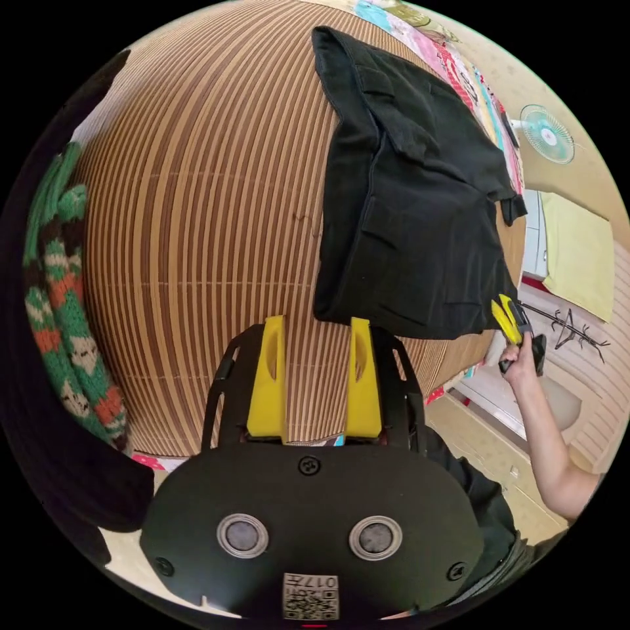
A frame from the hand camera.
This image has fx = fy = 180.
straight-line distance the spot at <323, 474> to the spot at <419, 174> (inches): 11.2
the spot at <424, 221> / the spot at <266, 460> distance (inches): 10.0
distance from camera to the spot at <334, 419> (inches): 9.9
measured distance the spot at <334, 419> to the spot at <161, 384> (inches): 9.0
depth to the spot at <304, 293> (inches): 6.6
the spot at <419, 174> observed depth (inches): 6.4
